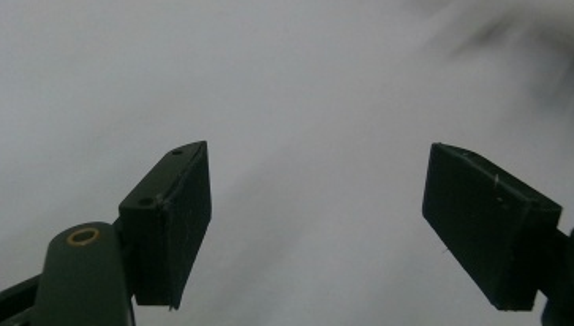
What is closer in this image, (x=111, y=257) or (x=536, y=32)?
(x=111, y=257)

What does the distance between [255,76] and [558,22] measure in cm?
35.5

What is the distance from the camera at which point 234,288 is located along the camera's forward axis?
15.4 cm

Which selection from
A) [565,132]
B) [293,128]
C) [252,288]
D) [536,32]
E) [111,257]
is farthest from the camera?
[536,32]

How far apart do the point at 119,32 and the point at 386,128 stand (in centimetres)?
18.5

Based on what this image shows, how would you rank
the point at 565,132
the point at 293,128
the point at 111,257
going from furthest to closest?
the point at 565,132, the point at 293,128, the point at 111,257

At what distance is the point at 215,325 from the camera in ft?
0.474

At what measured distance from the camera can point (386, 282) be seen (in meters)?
0.172

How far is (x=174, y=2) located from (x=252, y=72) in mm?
83

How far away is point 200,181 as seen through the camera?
3.64 inches

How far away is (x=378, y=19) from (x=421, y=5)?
62 millimetres

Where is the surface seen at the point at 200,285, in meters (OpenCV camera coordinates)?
(-0.039, 0.054, 0.151)

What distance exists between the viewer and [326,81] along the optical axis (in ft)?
0.781

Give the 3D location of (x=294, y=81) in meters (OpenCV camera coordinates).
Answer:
(0.005, -0.055, 0.231)

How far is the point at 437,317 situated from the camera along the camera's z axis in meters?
0.168

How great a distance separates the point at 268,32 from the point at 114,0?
0.108 m

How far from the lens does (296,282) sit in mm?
162

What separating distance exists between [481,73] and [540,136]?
0.222ft

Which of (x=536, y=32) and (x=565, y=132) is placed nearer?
(x=565, y=132)

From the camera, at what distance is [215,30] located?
0.239 m

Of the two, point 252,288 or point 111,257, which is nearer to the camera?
point 111,257

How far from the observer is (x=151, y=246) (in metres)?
0.070

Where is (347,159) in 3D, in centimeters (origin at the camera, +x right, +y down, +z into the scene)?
(3.6, -0.2, 20.7)
